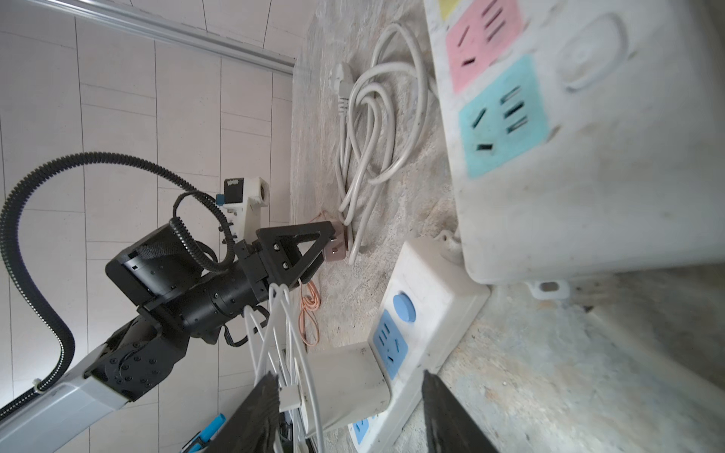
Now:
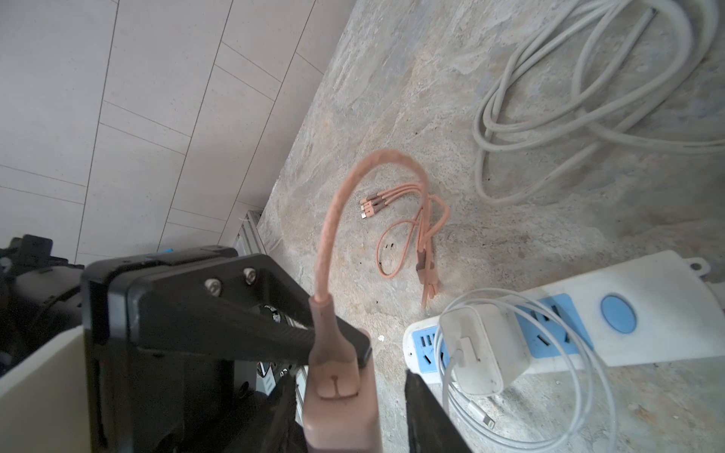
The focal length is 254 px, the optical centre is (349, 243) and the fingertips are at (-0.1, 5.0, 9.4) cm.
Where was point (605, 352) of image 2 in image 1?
[413, 346]
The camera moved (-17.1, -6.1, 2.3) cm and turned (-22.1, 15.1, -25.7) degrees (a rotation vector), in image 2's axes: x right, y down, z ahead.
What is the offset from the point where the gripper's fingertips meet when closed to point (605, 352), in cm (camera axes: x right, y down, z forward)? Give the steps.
In image 1: (413, 346)
Lens distortion: small
Corrected for the turn = (413, 346) rotated by (22.1, -15.1, 25.7) degrees = (318, 246)
Disparity in x = 318 − 605 = -287 px
Pixels from centre = 318 − 349 = -31 px
Depth = (focal length × move right − pixels from centre × move ahead) ÷ disparity = (254 × (-17.1) − (-31) × 2.3) ÷ (-287) = (-4343.4 − (-71.3)) ÷ (-287) = -4272.1 ÷ (-287) = 14.9 cm
Right of the camera ≈ 15.1 cm
Down from the camera ≈ 5.9 cm
From the fingertips = (right, down, depth) − fingertips = (15.1, 5.9, 14.9) − (-0.1, 5.0, 9.4) = (15.2, 0.9, 5.5) cm
If I closed now, would that point be between the fingertips? no
